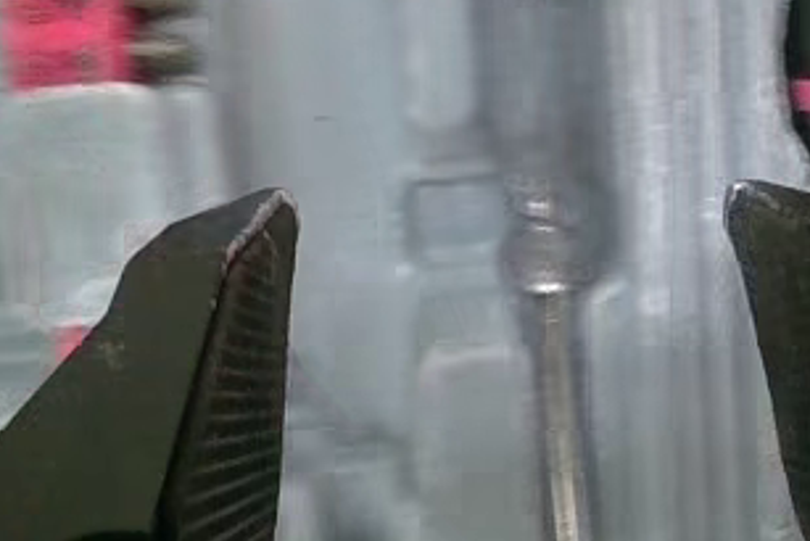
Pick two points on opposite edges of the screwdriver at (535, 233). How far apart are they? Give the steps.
Real span: about 1.1 cm
Edge pixels: (508, 236), (584, 229)
Span in pixels = sqrt((584 - 508)^2 + (236 - 229)^2) = 76 px
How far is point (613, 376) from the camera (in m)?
0.140
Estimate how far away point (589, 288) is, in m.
0.140
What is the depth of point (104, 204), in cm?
13.9
